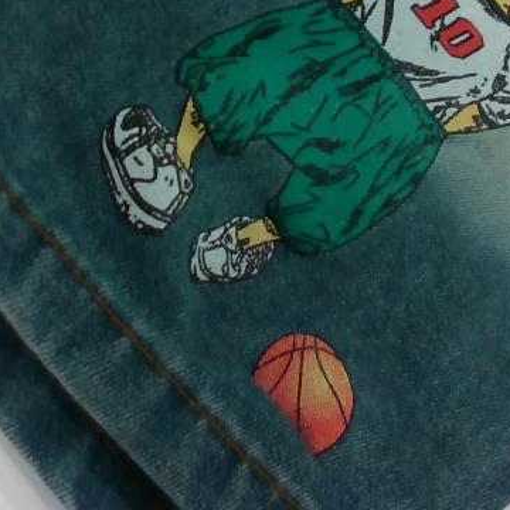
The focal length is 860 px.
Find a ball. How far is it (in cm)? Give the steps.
Position in the image: (302, 391)
Endpoints: (275, 343), (346, 430)
Size in the image = √((346 − 275)² + (430 − 343)²) = 112 px
Real size ≈ 2.7 cm
Distance = focal length × real size / size in the image = 860 × 2.7 / 112 = 20.7 cm
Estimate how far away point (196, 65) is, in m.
0.199
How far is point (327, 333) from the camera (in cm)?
20.7
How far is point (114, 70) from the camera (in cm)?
18.9
